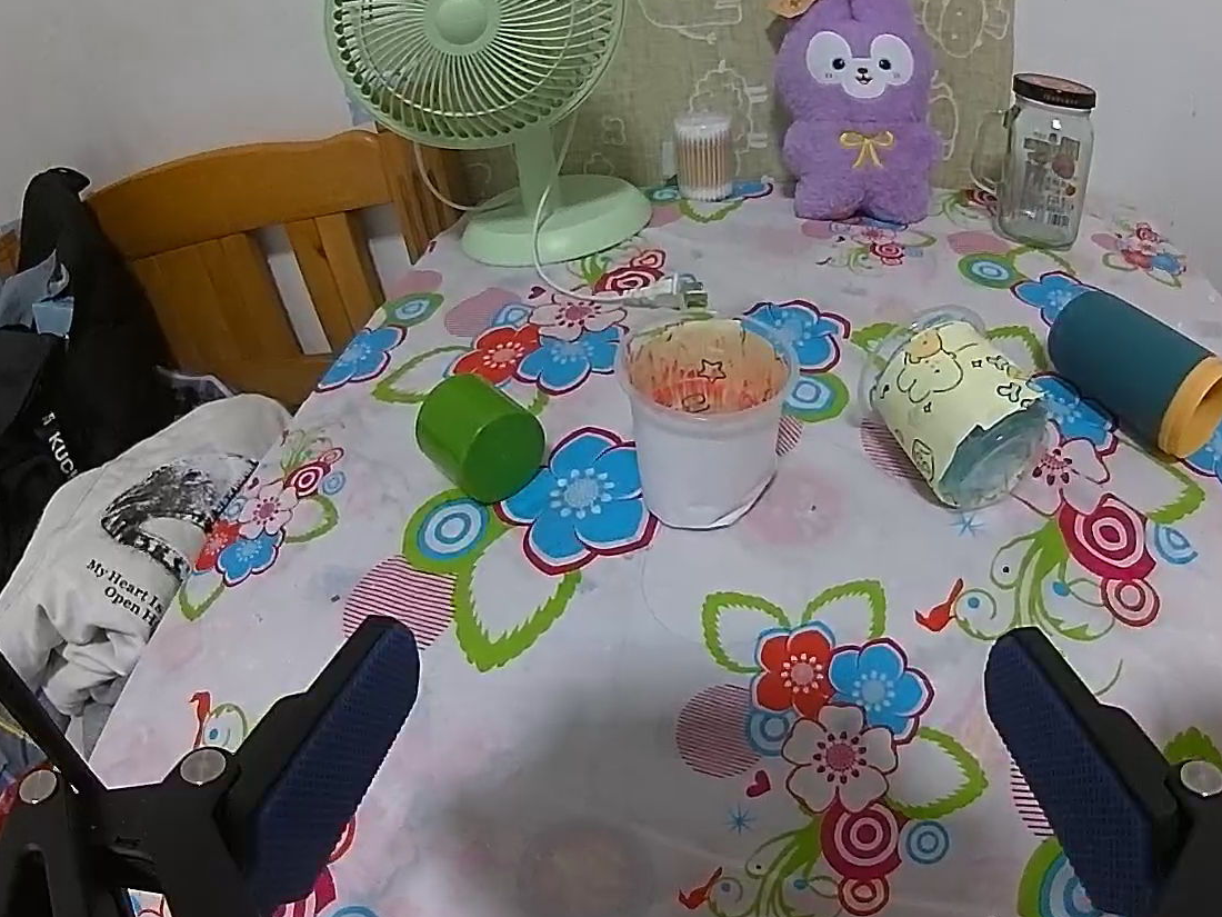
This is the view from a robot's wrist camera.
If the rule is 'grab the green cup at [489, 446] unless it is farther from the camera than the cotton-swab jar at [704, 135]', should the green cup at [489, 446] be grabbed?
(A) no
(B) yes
B
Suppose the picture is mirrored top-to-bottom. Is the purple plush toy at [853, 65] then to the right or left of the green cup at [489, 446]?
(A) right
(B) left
A
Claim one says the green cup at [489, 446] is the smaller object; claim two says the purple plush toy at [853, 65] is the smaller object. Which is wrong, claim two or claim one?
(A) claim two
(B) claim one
A
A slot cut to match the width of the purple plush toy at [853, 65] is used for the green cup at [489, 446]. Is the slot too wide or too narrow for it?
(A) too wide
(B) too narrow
A
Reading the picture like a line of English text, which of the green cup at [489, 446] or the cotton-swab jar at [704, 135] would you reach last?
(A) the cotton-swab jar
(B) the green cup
A
